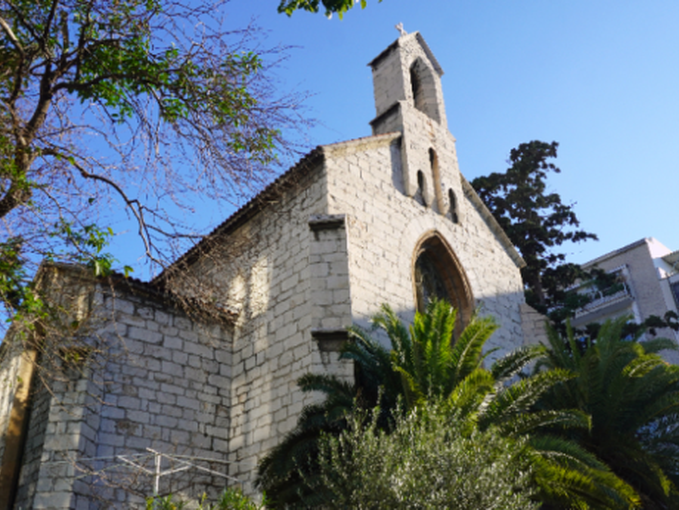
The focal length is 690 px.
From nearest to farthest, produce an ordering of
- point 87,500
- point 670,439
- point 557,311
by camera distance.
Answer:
point 87,500, point 670,439, point 557,311

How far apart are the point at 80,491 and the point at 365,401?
4.55 metres

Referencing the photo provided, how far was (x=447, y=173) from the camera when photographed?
1618cm

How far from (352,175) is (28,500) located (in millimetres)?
7935

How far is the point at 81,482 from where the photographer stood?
406 inches

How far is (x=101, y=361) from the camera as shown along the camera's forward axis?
37.3 ft

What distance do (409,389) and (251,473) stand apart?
12.4 ft

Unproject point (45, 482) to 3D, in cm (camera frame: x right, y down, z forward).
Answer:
(-440, 339, 1012)

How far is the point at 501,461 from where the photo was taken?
26.4 ft

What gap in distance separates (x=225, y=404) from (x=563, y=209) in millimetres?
14508

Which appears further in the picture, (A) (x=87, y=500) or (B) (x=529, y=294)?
(B) (x=529, y=294)

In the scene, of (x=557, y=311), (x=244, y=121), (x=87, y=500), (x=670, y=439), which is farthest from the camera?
(x=557, y=311)

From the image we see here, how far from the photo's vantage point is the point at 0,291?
21.3 ft

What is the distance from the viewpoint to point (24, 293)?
22.1ft

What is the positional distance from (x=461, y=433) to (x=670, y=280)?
1176 inches

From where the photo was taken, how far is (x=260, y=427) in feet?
39.0

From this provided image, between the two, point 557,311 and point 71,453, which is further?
point 557,311

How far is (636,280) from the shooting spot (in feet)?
117

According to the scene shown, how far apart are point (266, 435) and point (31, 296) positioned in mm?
5839

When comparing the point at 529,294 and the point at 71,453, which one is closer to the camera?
the point at 71,453

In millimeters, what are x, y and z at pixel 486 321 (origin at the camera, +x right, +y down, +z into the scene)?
(2147, 974, 10246)

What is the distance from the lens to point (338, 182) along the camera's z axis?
43.2 feet

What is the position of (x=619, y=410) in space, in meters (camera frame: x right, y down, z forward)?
(4.76, 2.64, 12.03)
